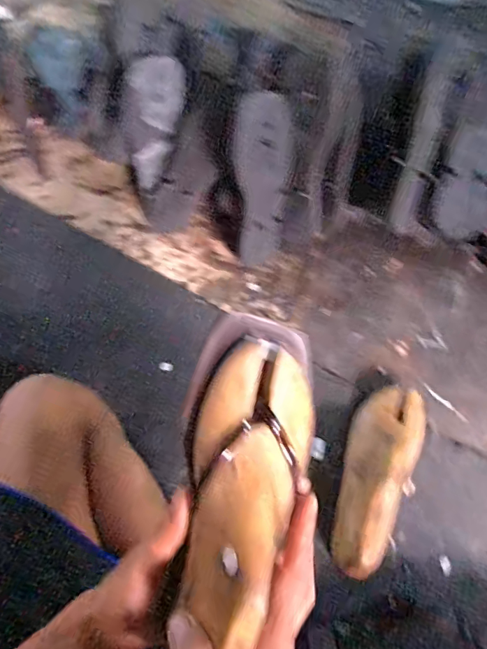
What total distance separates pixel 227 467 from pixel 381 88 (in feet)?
1.758

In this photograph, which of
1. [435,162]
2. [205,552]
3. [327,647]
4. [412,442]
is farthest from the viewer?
[435,162]

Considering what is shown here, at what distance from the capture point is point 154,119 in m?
0.662

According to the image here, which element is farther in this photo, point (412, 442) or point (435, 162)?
point (435, 162)

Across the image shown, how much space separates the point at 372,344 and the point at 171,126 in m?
0.431

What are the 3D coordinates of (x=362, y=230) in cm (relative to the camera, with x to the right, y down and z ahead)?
(17.6, -13.8, 66.7)

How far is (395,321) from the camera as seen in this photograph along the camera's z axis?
0.649 m

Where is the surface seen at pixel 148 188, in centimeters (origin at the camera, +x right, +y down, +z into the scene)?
(-14.7, -21.0, 70.2)

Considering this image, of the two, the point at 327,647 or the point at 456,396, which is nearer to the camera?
the point at 327,647

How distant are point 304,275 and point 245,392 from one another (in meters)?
0.406

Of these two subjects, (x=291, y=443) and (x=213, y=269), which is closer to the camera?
(x=291, y=443)

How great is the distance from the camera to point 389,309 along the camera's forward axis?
65.5 centimetres

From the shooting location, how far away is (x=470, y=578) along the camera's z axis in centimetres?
49.9

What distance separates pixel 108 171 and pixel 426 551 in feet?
2.435

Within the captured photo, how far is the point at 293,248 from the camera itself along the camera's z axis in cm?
67.1

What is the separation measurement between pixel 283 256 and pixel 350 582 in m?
0.432

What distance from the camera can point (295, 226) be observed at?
660mm

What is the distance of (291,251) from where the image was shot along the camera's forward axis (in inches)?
26.42

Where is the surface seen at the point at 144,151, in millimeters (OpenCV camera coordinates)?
(-147, -258, 679)

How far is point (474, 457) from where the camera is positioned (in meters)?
0.560

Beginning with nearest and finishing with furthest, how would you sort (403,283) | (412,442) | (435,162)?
1. (412,442)
2. (435,162)
3. (403,283)

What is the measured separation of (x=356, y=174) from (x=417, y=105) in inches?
4.30

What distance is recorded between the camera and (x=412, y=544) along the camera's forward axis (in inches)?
20.29
